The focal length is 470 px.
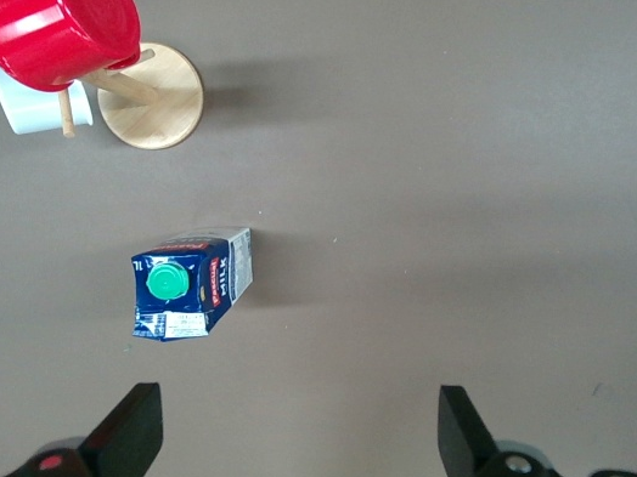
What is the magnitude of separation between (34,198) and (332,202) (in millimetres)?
378

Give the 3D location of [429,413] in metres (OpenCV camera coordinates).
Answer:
(0.150, 0.236, 0.630)

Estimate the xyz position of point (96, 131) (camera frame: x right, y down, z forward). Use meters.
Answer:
(-0.275, -0.133, 0.588)

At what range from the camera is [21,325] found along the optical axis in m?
0.63

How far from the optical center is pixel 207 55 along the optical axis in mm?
570

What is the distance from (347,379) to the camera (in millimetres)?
626

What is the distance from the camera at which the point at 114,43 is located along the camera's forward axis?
301 millimetres

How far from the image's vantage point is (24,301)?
0.62m

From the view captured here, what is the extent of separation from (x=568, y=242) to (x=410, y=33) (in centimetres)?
32.8

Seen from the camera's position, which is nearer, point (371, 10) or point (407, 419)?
point (371, 10)

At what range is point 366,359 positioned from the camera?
0.62 meters

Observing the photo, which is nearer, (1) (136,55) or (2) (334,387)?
(1) (136,55)

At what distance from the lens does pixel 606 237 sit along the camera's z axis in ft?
1.93

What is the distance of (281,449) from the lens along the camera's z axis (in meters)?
0.64

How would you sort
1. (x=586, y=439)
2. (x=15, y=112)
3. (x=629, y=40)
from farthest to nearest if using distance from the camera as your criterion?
(x=586, y=439) > (x=629, y=40) > (x=15, y=112)

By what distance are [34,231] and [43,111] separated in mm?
242

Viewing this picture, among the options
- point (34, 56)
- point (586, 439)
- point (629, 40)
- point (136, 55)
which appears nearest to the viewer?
point (34, 56)

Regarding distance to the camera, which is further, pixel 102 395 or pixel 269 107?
pixel 102 395

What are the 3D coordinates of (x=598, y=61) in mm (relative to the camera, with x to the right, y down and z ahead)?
(340, -215, 558)

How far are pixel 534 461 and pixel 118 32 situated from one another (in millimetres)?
326

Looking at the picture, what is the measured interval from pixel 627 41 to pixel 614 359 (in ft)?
1.33

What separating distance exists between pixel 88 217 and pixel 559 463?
711mm

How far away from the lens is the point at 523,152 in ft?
1.89
